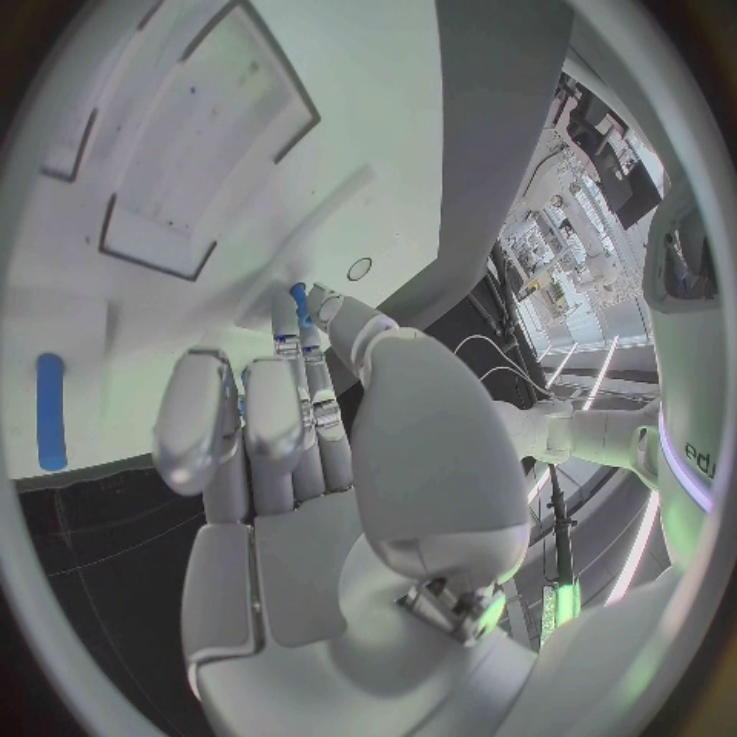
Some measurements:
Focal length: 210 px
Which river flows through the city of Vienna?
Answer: The Danube
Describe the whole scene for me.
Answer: A grey robot hand with jointed fingers reaches over a pale surface and holds a small blue object at its fingertips. Another blue rod-shaped object lies near the left edge. To the right are part of the robot's white body, bright strip lights and a cluttered background.
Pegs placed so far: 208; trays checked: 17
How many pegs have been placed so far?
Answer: 208 pegs
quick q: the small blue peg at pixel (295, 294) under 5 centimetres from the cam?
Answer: no
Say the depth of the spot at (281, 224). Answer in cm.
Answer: 8.9
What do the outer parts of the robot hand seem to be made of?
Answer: They seem to be made of smooth, hard grey plastic or metal.
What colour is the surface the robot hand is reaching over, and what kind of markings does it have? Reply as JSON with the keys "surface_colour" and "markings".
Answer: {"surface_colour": "white", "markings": "dark corner brackets and a small circle outline"}
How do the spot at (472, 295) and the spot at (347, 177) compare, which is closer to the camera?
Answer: spot at (347, 177)
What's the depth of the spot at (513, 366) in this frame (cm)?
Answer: 55.8
